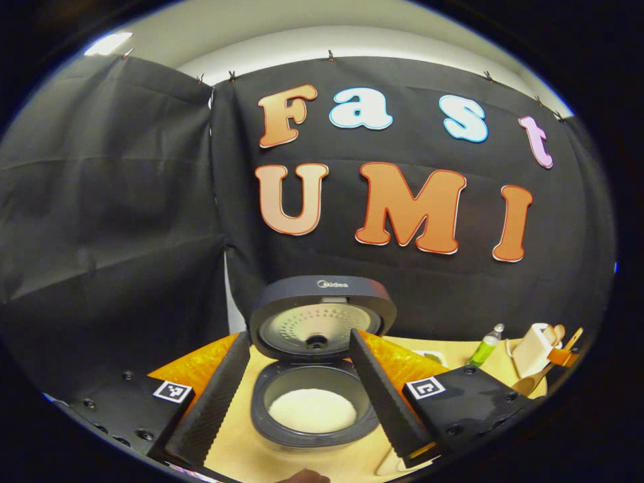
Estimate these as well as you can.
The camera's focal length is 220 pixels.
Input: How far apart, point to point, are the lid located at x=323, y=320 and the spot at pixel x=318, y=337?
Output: 0.062 meters
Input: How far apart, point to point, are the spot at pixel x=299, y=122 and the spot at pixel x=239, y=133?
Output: 0.351 meters
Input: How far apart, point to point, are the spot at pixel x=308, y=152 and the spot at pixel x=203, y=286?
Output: 0.815 meters
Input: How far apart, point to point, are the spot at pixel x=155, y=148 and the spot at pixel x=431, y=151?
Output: 1.000 meters
